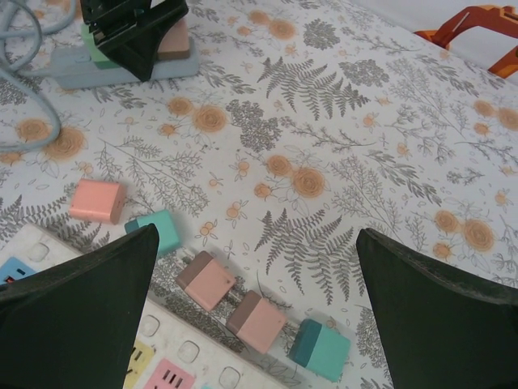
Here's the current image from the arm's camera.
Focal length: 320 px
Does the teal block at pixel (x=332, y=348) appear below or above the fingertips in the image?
In the image, the teal block at pixel (x=332, y=348) is below the fingertips.
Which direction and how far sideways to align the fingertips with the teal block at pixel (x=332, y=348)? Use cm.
Approximately 6.8cm right.
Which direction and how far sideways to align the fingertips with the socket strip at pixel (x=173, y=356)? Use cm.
Approximately 7.4cm left.
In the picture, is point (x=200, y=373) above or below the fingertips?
Point (x=200, y=373) appears below the fingertips in the picture.
